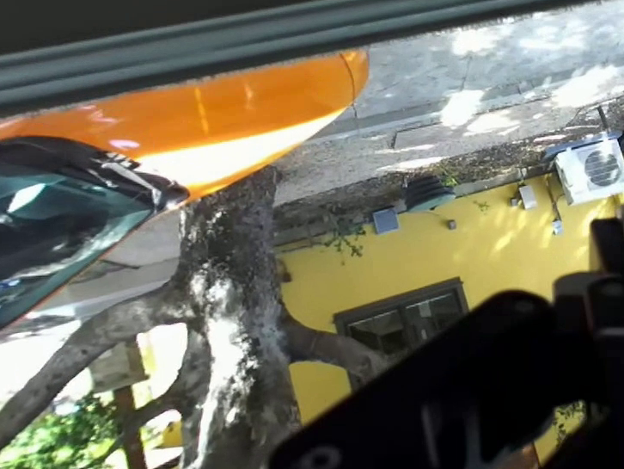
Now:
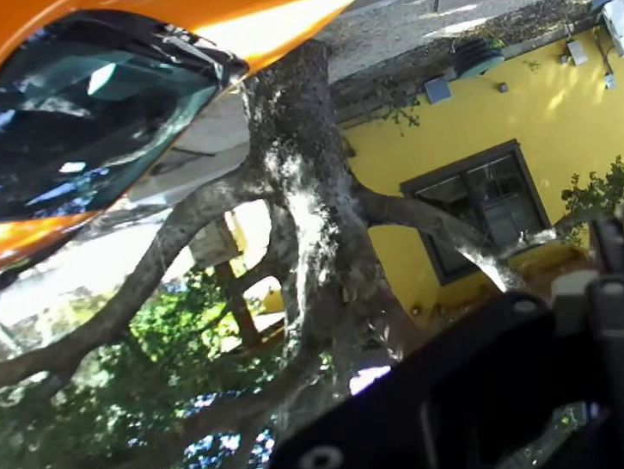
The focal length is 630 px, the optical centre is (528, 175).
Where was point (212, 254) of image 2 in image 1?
[114, 376]
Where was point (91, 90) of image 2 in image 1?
[12, 208]
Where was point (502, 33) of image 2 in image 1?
[456, 172]
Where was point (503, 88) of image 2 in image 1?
[451, 225]
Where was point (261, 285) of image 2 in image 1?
[161, 419]
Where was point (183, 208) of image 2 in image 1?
[90, 327]
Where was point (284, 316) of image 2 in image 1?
[180, 455]
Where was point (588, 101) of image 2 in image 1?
[535, 245]
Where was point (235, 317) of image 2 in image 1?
[124, 455]
